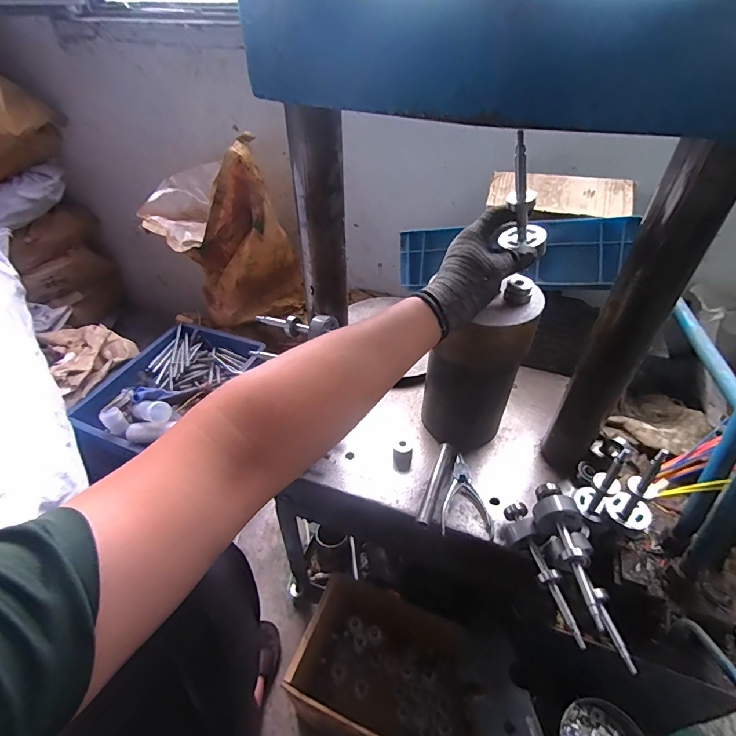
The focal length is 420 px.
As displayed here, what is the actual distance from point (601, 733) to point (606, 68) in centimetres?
84.5

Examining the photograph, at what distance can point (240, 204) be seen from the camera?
1103 mm

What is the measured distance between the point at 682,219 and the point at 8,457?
990 mm

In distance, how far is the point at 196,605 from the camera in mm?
453

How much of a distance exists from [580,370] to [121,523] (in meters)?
0.54

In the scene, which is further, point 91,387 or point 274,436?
point 91,387

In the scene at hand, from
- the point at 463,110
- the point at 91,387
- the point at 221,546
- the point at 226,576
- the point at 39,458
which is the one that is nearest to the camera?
the point at 221,546

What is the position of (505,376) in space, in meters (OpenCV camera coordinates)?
(0.194, 0.012, 0.591)

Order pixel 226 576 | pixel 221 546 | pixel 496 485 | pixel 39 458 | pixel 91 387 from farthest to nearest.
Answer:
pixel 91 387
pixel 39 458
pixel 496 485
pixel 226 576
pixel 221 546

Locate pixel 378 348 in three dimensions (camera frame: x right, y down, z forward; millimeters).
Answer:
(10, -18, 393)

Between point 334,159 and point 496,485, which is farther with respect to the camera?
point 496,485

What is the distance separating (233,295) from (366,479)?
0.79 metres

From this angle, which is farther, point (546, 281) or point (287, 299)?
point (287, 299)

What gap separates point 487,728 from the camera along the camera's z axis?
1.982 feet

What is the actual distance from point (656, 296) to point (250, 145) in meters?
0.96

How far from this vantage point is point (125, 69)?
1110mm

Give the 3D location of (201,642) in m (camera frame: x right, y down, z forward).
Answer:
(-0.180, 0.297, 0.451)

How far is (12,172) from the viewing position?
1.25 meters

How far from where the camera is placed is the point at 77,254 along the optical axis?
1.46 metres

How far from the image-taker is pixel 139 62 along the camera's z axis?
1097 millimetres

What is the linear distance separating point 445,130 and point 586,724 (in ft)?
3.91

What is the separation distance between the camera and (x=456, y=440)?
0.66 metres

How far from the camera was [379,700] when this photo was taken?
0.76 metres
